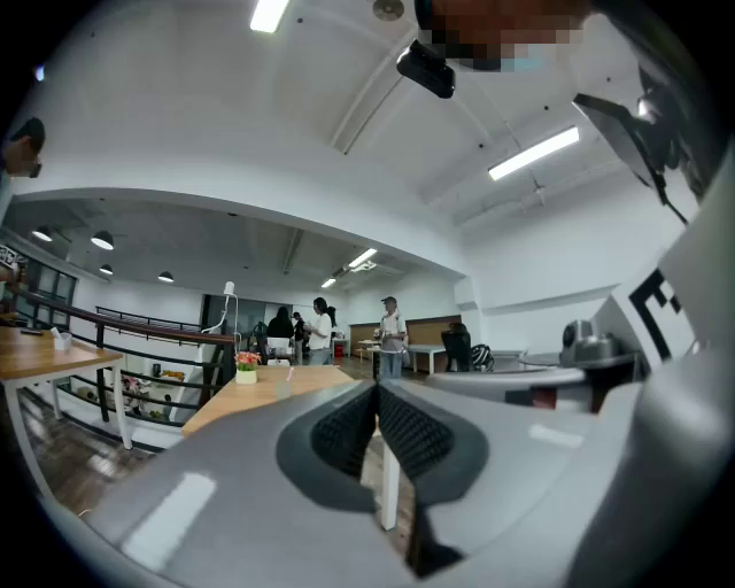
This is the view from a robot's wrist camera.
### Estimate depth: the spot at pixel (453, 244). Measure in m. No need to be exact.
The spot at pixel (453, 244) sits about 3.10m away.

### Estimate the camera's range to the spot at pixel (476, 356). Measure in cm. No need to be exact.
Somewhere near 197cm.

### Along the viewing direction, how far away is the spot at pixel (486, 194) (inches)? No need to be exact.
It's roughly 100in from the lens.

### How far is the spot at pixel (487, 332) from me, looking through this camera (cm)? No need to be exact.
I'd say 299cm.

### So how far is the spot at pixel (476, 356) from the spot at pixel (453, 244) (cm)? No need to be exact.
About 212cm.

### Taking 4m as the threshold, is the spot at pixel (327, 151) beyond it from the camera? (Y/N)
N

